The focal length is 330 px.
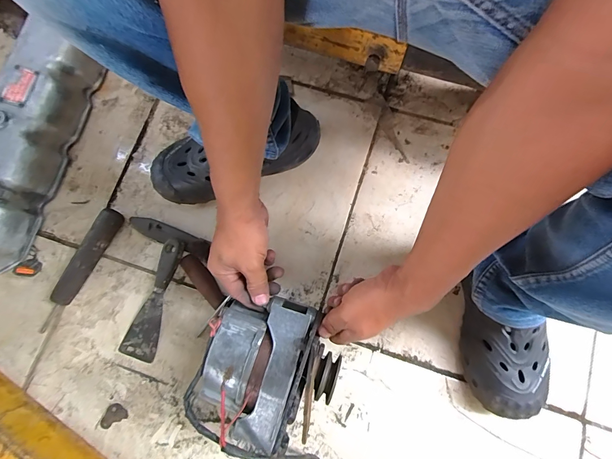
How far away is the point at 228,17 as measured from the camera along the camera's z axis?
0.233 metres

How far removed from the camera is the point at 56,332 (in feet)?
1.708

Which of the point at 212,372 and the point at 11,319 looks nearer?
the point at 212,372

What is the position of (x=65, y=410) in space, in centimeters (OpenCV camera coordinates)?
(-35.5, 26.7, 48.9)

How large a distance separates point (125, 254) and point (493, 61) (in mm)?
561

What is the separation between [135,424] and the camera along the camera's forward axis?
482 mm

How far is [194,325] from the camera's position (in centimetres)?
51.7

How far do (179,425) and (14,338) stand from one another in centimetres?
29.4

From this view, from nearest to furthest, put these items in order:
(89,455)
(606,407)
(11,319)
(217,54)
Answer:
(217,54)
(89,455)
(606,407)
(11,319)

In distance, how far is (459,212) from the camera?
0.838 ft

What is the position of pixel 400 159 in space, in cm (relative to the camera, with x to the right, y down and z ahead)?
(16.3, -12.0, 57.0)

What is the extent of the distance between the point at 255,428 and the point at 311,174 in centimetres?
38.4

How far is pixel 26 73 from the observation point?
52.9 centimetres

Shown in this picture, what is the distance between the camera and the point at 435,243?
277 millimetres

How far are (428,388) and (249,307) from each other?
0.298 meters

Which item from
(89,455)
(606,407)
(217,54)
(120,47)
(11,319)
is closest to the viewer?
(217,54)

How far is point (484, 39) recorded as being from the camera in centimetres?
24.4

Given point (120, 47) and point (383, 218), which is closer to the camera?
point (120, 47)

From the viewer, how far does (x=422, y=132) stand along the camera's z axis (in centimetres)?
57.7

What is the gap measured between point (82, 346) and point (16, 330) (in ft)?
0.349

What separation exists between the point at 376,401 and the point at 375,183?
34.0 cm

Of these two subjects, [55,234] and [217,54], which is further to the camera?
[55,234]

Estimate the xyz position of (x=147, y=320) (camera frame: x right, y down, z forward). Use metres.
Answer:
(-0.246, 0.141, 0.513)
